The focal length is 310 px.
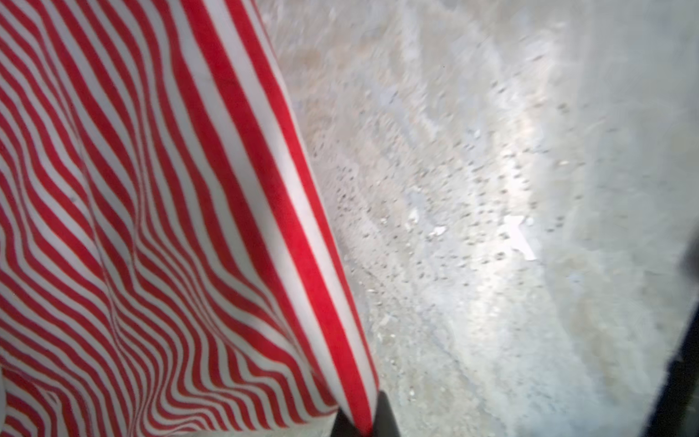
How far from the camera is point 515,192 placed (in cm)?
13.0

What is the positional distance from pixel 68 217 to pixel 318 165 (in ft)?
0.399

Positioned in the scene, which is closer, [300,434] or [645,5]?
[645,5]

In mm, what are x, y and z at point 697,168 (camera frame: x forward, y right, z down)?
(121, 142, -19)

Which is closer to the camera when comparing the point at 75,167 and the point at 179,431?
the point at 75,167

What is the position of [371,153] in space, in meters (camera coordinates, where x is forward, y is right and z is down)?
(0.132, 0.010, -0.026)

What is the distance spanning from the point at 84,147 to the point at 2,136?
40 mm

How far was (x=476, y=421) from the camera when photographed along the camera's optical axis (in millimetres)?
154

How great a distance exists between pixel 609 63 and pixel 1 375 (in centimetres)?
32.4

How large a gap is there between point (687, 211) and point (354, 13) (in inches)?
6.21

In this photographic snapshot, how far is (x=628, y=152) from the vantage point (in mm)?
122

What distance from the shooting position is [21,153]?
14.6cm

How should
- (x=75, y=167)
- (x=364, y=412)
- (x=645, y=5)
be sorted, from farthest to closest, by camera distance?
(x=75, y=167), (x=645, y=5), (x=364, y=412)

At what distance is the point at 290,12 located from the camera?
0.124 metres

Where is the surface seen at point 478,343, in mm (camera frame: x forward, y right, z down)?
(145, 63, 57)

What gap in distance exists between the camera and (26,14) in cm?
13.5

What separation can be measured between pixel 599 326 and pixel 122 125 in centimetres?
23.2

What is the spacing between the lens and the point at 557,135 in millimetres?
123

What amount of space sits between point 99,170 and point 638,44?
0.229 meters

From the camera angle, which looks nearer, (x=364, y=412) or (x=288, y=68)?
(x=364, y=412)

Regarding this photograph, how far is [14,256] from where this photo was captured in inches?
6.14

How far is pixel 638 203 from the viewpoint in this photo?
0.125m

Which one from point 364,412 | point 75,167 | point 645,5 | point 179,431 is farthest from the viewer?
point 179,431
